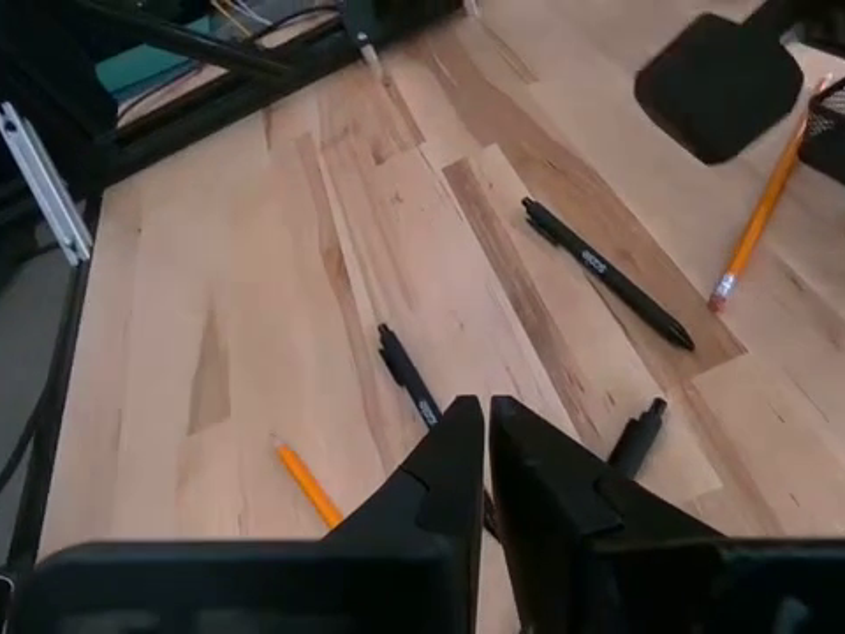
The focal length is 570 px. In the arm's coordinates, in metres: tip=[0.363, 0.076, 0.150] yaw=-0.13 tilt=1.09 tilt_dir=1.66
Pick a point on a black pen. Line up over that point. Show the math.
Black pen: at (543, 221)
Going straight down, the gripper lands at: (616, 602)
Offset right in the image ≈ -0.002 m
Offset up in the image ≈ 0.207 m
Image right, in the arm's axes = (cos(yaw), sin(yaw)) = (cos(-0.13), sin(-0.13)) = (0.992, -0.130)
Image up, in the arm's axes = (-sin(yaw), cos(yaw)) = (0.130, 0.992)
Move = offset right × image right + offset up × image up = -0.002 × (0.992, -0.130) + 0.207 × (0.130, 0.992) = (0.025, 0.206) m
Target = tip + move = (0.363, 0.076) + (0.025, 0.206) = (0.388, 0.282) m
Distance to move = √(0.025² + 0.206²) = 0.208 m
Lined up before the move (within 0.02 m)? 0.208 ≥ 0.02, so no
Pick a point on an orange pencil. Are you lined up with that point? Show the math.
Orange pencil: at (789, 157)
Going straight down, the gripper lands at: (616, 602)
Offset right in the image ≈ 0.135 m
Offset up in the image ≈ 0.211 m
Image right, in the arm's axes = (cos(yaw), sin(yaw)) = (cos(-0.13), sin(-0.13)) = (0.992, -0.130)
Image up, in the arm's axes = (-sin(yaw), cos(yaw)) = (0.130, 0.992)
Move = offset right × image right + offset up × image up = 0.135 × (0.992, -0.130) + 0.211 × (0.130, 0.992) = (0.161, 0.192) m
Target = tip + move = (0.363, 0.076) + (0.161, 0.192) = (0.524, 0.268) m
Distance to move = √(0.161² + 0.192²) = 0.251 m
Lined up (within 0.02 m)? 0.251 ≥ 0.02, so no
